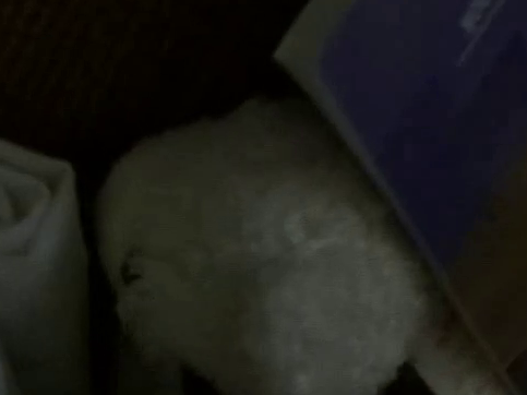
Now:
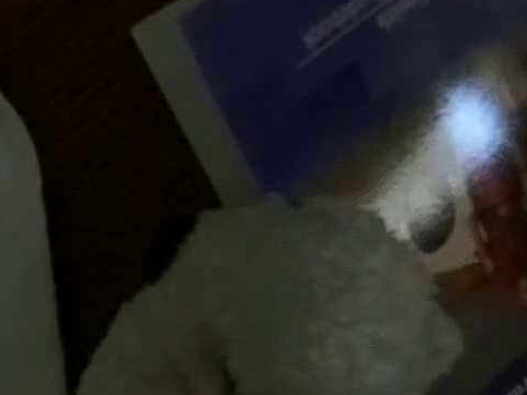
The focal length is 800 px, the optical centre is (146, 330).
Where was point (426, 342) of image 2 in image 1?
moved
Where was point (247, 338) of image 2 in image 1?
moved
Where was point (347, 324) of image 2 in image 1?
moved
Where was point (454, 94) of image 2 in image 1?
moved
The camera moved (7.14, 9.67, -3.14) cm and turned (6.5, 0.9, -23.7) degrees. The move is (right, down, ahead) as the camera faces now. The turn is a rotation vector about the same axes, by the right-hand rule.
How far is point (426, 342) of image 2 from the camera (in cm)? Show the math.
Same point in image 1: it moved, so can't triangulate
Estimated depth ≈ 15.0 cm
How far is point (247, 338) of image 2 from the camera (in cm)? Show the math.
Same point in image 1: it moved, so can't triangulate
Estimated depth ≈ 14.6 cm
